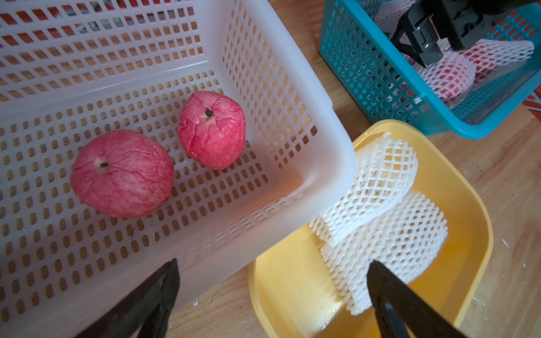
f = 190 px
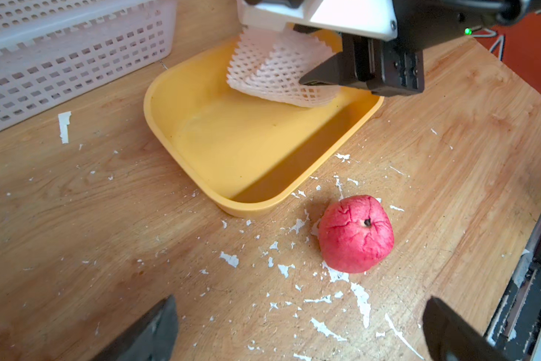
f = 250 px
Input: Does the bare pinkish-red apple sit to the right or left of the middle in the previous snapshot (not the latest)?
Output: Left.
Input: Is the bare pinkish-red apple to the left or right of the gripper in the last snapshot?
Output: Right.
